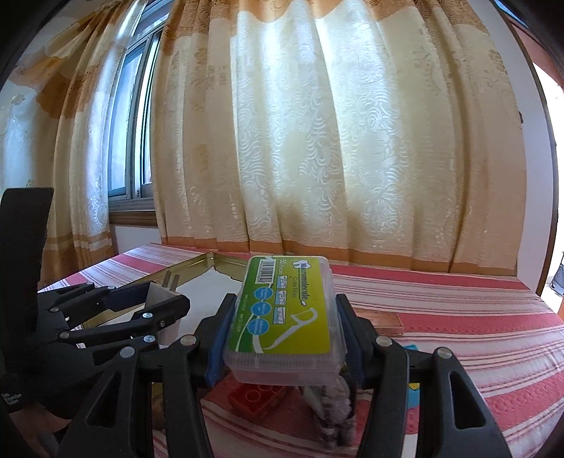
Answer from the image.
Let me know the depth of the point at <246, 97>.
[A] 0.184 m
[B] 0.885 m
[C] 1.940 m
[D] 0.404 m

D

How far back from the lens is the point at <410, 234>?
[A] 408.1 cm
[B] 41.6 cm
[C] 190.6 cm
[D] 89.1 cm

B

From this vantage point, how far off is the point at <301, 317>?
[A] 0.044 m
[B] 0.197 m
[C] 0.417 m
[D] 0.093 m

D

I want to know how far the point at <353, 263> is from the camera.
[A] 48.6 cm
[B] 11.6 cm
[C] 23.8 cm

A

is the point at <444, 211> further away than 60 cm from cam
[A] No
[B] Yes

A

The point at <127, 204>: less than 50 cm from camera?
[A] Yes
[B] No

B

